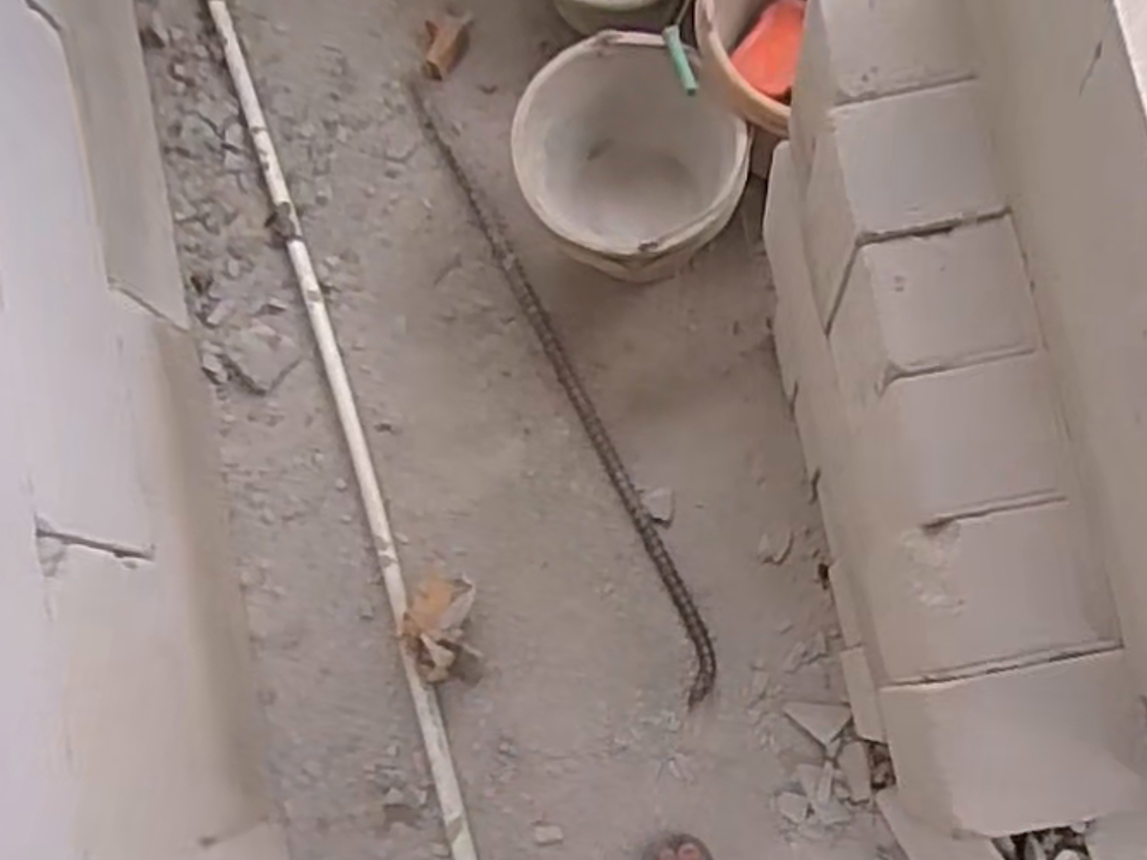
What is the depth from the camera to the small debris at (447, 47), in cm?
138.6
